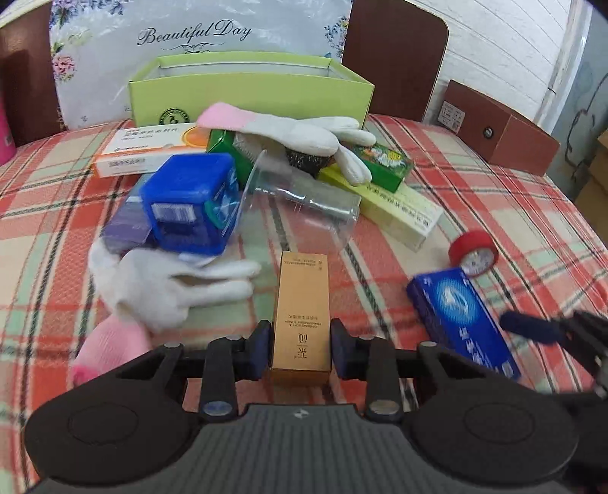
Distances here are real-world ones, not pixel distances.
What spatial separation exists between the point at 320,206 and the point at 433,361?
0.548 ft

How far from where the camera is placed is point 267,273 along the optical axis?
0.198 meters

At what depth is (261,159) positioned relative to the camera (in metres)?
0.217

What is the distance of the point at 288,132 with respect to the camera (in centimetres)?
19.7

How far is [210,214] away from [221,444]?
5.59 inches

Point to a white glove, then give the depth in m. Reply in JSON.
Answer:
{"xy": [171, 289], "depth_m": 0.146}

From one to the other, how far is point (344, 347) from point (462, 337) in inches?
4.28

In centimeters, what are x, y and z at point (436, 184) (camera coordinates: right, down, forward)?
(18.0, -9.5, 33.4)

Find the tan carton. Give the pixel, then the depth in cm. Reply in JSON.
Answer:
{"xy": [302, 315], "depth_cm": 14.1}

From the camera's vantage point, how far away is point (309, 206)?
0.755ft

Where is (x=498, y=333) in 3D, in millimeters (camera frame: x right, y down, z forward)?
(149, 57, 167)

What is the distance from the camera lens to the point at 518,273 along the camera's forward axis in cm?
25.0

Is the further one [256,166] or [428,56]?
[428,56]

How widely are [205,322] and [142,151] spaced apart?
0.535 ft

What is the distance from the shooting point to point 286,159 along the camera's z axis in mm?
239

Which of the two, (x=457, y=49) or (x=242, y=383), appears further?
(x=457, y=49)

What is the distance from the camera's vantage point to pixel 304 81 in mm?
265

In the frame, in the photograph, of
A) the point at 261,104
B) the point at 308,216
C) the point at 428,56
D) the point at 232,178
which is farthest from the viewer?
the point at 428,56

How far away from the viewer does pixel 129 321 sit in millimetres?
134
